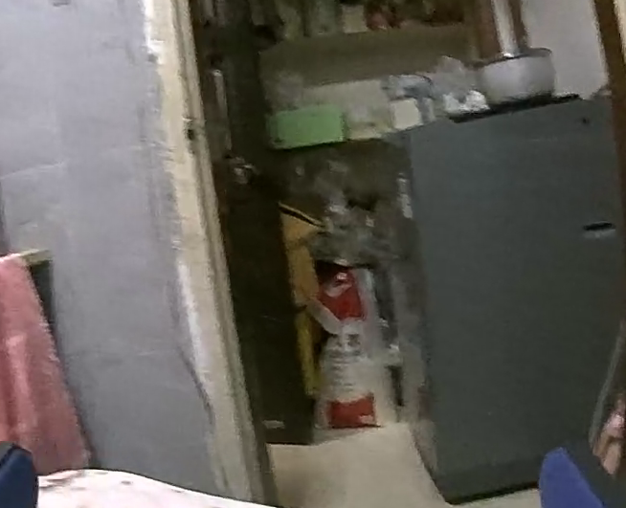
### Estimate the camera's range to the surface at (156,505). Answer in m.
0.468 m

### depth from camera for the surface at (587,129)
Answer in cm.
111.9 cm

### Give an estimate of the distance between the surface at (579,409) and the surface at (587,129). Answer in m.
0.605 m

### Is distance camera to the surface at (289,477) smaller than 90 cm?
no

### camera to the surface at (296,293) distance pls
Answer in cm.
172.0 cm

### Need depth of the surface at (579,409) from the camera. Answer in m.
1.180 m

